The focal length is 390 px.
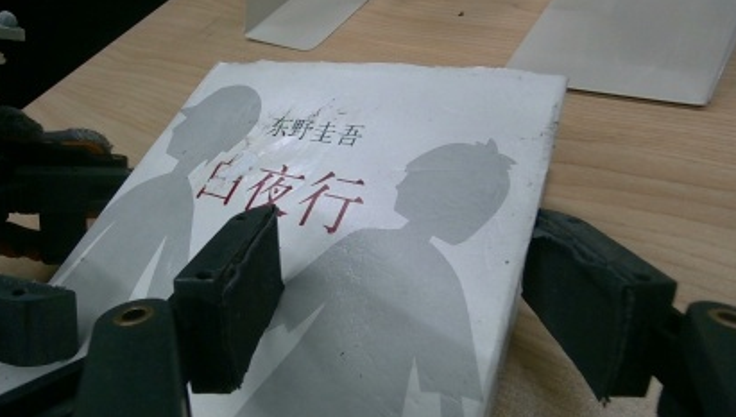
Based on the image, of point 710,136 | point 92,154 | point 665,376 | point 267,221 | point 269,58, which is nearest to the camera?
point 665,376

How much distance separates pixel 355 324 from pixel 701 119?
151mm

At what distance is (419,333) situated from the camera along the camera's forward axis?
90mm

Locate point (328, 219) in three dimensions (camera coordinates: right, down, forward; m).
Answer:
(-0.012, 0.003, 0.115)

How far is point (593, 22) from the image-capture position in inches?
7.62

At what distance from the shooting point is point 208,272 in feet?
0.216

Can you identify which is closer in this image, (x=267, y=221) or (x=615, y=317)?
(x=615, y=317)

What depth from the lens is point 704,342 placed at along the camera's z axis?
2.12 inches

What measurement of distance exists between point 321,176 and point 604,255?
0.082m

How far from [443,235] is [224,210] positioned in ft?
0.204

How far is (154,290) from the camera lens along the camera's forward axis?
99 mm

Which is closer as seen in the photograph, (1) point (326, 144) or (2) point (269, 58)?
(1) point (326, 144)

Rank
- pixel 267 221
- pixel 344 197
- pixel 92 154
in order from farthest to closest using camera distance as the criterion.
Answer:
pixel 92 154 > pixel 344 197 > pixel 267 221

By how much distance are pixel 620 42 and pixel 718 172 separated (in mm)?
81

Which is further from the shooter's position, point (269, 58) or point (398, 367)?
point (269, 58)

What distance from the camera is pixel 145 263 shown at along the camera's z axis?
0.107 meters

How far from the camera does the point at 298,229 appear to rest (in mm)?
112

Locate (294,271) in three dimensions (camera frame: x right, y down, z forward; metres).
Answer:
(-0.019, 0.016, 0.100)

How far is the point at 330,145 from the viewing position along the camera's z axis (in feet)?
0.413

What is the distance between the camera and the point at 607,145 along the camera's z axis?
0.151 metres

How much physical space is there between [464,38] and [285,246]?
0.180 meters

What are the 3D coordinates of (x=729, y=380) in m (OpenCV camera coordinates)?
(0.045, 0.021, 0.048)
